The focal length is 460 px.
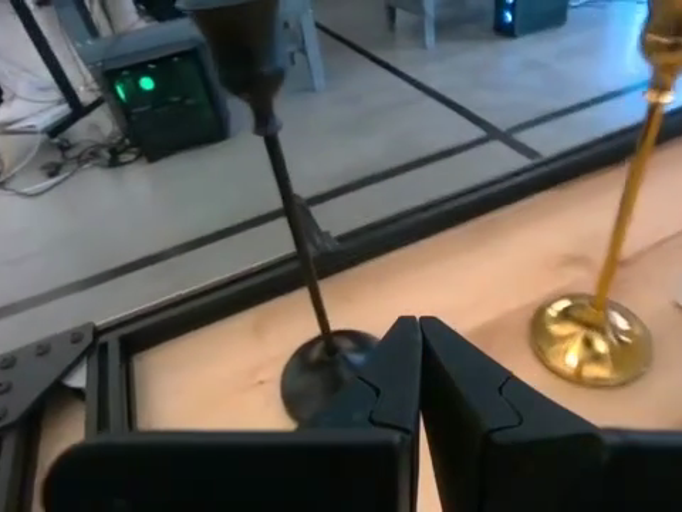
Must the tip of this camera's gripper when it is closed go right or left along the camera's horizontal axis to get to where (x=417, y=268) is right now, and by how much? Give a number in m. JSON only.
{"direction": "right", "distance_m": 0.039}

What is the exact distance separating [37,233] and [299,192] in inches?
44.95

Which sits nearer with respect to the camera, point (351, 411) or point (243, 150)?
point (351, 411)

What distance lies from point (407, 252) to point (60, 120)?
285.8 centimetres

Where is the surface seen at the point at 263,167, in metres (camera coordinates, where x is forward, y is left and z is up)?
(2.283, 0.370, 0.430)

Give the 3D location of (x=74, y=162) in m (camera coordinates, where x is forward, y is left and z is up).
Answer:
(2.505, 1.379, 0.483)

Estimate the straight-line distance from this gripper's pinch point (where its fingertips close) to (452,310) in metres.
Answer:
0.211

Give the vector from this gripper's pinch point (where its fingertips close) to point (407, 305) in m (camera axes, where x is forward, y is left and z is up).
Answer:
(0.214, -0.028, -0.014)

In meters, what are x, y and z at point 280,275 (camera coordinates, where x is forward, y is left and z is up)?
(0.347, 0.044, -0.014)

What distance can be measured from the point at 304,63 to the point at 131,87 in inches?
53.28

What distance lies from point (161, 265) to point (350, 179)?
866 millimetres

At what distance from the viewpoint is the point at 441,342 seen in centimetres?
8.8

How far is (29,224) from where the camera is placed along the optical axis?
2.163 m

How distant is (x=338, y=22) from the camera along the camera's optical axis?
403.2 cm

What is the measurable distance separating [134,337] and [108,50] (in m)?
2.379

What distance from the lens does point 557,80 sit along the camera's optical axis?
256.1 cm

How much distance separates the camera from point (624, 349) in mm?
250

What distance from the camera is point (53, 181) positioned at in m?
2.405

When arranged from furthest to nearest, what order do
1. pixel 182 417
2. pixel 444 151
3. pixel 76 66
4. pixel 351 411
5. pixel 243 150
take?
pixel 76 66
pixel 243 150
pixel 444 151
pixel 182 417
pixel 351 411

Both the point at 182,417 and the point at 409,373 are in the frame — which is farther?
the point at 182,417

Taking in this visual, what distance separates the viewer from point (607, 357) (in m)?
0.247

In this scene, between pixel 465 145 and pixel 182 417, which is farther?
pixel 465 145

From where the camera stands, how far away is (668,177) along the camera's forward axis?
1.235 feet

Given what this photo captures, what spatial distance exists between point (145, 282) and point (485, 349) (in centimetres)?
165.6

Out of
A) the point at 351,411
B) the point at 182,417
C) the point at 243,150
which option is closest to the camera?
the point at 351,411

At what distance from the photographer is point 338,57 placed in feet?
11.017

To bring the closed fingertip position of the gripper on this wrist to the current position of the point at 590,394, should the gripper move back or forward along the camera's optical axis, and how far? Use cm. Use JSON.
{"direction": "forward", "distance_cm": 13.8}
